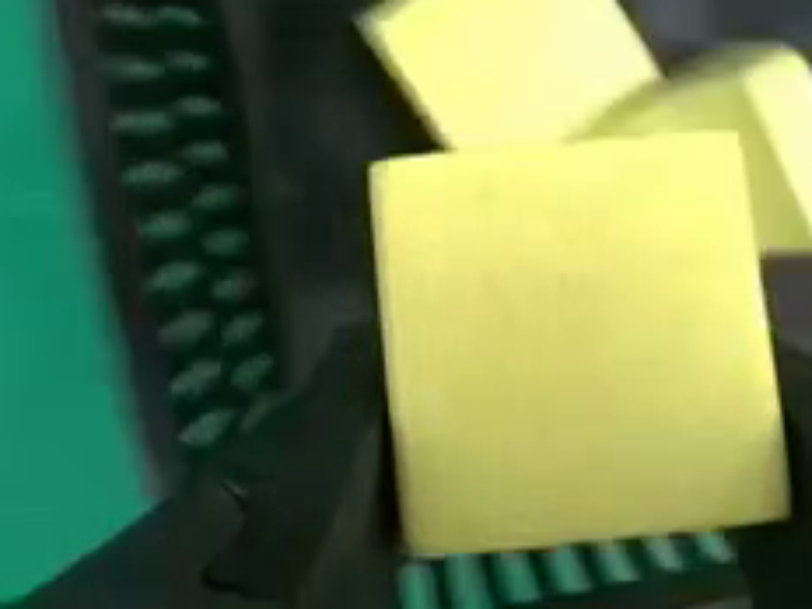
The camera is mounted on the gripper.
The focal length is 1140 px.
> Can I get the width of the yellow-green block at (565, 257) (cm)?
2.7 cm.
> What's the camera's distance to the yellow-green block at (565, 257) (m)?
0.079 m.
